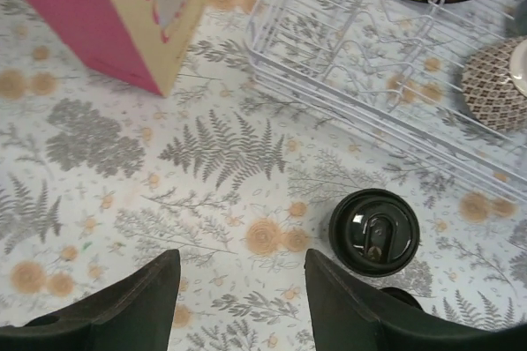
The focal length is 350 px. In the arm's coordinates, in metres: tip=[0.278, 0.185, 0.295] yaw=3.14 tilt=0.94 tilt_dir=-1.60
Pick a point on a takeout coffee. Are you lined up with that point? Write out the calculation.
Takeout coffee: pixel (373, 232)
Spot straight below the gripper: (235, 243)
Error right in the picture ≈ 0.132 m
Error up in the picture ≈ 0.012 m
Picture right, in the arm's axes = (cos(yaw), sin(yaw)) = (cos(3.14), sin(3.14)) = (-1.000, 0.002)
Picture up, in the arm's axes = (-sin(yaw), cos(yaw)) = (-0.002, -1.000)
Move = error right × picture right + error up × picture up = 0.132 × (-1.000, 0.002) + 0.012 × (-0.002, -1.000) = (-0.132, -0.012) m
New position = tip + move = (0.278, 0.185) + (-0.132, -0.012) = (0.146, 0.173) m
Length of the move = √((-0.132)² + (-0.012)²) = 0.133 m
Lined up (within 0.02 m)? 0.133 ≥ 0.02, so no
